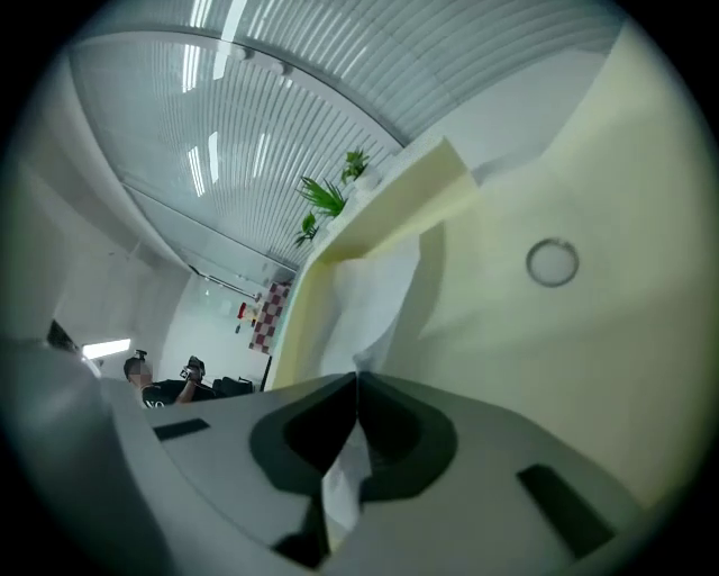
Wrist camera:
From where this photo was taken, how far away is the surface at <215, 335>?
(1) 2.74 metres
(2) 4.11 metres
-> 1
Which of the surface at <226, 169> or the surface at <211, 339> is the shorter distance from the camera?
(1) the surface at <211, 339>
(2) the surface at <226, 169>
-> 2
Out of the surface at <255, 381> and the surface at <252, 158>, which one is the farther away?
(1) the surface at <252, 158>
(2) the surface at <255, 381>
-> 2
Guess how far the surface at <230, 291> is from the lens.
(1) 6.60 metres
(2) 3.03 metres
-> 2
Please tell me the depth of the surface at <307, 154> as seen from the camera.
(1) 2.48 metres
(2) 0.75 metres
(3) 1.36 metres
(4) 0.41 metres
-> 4
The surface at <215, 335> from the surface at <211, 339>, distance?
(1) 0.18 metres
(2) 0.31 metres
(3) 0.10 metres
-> 3
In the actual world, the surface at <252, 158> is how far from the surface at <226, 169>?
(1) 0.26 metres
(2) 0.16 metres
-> 2
